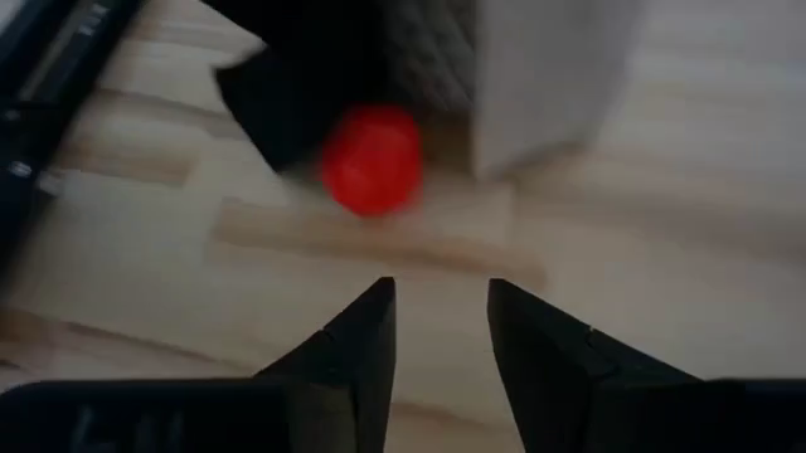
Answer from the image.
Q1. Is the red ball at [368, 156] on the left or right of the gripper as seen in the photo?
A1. Pretty sure it's left.

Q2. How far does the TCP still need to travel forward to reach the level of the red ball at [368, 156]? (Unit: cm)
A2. Still 11.2 cm.

